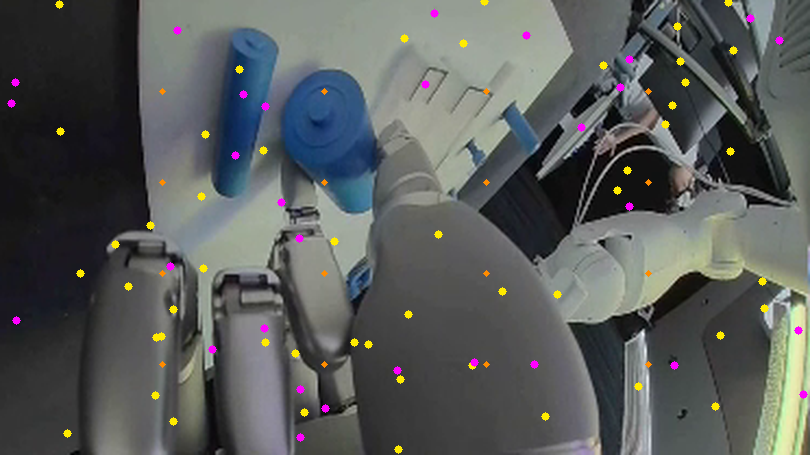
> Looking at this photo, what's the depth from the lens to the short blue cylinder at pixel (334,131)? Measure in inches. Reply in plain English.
Maybe 4.0 in.
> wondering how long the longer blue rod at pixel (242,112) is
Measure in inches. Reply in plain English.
Looks like 2.0 in.
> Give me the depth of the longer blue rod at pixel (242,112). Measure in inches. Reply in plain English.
3.2 in from the camera.
